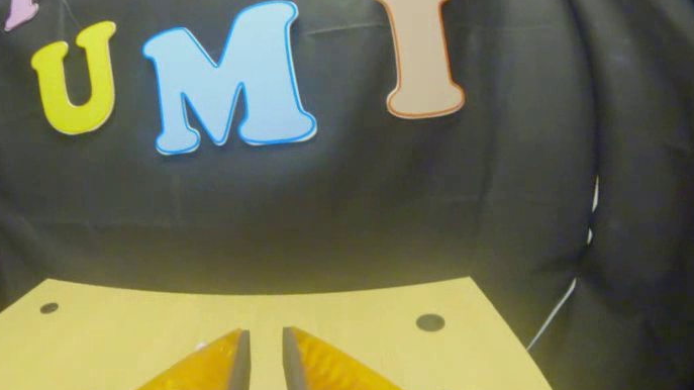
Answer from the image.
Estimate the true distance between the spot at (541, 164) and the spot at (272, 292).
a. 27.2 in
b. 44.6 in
a
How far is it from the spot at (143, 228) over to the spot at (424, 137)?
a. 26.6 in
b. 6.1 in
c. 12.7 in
a
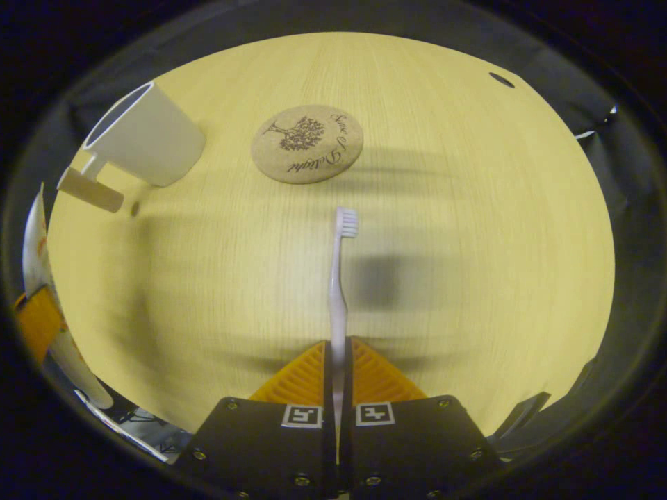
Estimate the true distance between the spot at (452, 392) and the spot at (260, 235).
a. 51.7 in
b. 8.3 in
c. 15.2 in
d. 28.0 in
b
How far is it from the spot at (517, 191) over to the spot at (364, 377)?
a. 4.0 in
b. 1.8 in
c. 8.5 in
c
